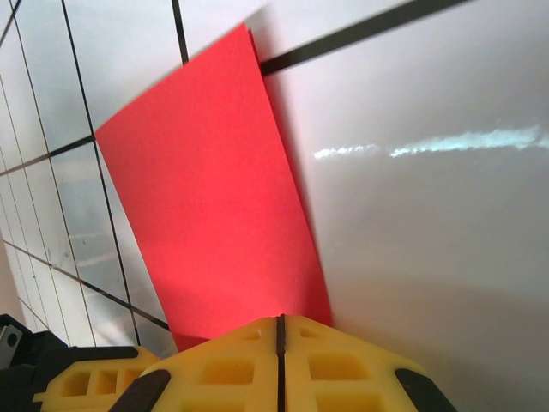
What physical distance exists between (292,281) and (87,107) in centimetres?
15.3

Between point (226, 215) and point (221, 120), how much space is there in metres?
0.030

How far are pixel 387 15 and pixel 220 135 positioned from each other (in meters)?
0.056

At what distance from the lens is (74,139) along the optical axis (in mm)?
206

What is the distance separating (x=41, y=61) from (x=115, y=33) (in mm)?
116

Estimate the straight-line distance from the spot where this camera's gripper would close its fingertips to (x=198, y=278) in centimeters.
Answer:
5.1

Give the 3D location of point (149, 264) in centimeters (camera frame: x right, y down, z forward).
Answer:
(-5.9, 2.6, 16.0)

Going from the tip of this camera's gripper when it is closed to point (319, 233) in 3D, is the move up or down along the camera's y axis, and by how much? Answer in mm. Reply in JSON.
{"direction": "up", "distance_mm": 28}

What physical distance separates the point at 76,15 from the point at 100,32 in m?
0.028

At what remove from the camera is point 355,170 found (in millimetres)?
77

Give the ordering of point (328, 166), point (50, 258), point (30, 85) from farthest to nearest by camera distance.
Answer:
point (50, 258)
point (30, 85)
point (328, 166)

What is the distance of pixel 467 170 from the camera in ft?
0.202

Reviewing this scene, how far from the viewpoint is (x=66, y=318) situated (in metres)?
0.337

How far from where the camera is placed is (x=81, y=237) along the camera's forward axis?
0.239 m

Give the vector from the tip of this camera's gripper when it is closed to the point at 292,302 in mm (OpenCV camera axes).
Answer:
(4, -7, 8)

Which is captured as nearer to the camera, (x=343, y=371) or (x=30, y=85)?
(x=343, y=371)

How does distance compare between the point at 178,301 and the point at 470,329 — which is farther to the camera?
the point at 178,301

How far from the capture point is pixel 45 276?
369 mm

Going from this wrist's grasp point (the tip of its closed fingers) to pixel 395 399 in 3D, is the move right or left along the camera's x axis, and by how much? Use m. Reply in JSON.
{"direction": "right", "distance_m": 0.017}

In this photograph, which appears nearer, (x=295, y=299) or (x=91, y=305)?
(x=295, y=299)

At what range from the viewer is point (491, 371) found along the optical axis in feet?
0.217

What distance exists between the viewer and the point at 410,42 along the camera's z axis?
0.208 ft

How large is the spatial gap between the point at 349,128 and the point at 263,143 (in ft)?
0.086

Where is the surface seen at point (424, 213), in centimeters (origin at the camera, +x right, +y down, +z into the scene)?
(3.1, 0.1, 6.9)

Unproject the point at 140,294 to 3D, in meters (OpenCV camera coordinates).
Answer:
(-0.074, 0.047, 0.185)

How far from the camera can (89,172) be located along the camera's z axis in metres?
0.200

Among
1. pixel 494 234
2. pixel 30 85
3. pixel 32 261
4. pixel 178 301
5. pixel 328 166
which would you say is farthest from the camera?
pixel 32 261
